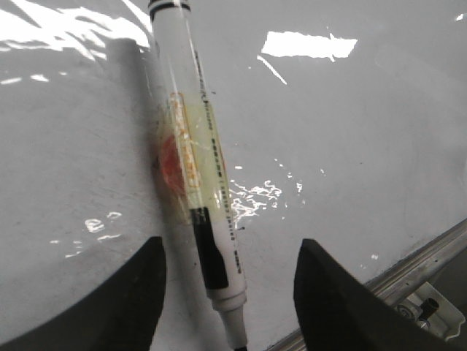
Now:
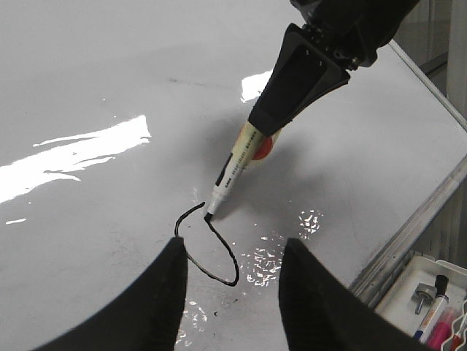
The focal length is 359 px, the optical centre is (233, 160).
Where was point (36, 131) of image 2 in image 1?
out of view
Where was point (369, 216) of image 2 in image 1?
[424, 200]
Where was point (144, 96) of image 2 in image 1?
out of view
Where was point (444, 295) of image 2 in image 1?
[426, 321]
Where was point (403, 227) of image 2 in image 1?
[451, 230]
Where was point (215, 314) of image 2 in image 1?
hidden
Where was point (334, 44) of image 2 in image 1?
moved
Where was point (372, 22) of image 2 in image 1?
moved
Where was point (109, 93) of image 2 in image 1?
out of view
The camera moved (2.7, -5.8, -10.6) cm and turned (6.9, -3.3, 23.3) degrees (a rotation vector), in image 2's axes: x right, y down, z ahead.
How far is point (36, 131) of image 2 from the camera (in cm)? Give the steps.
In image 1: out of view, so can't triangulate
Estimated depth ≈ 26.1 cm
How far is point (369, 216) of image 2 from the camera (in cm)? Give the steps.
In image 1: (424, 200)
Lens distortion: small
Without the rotation = (424, 200) rotated by (-6.9, 3.3, -23.3) degrees = (462, 158)
Shift in x = 462 - 369 = 93 px
Pixels from centre = 462 - 233 = 229 px
Depth = (focal length · move right - pixels from centre · move ahead) / shift = (359 · 2.7 - 229 · (-10.6)) / 93 = (969.3 - (-2427.4)) / 93 = 3396.7 / 93 = 36.5 cm
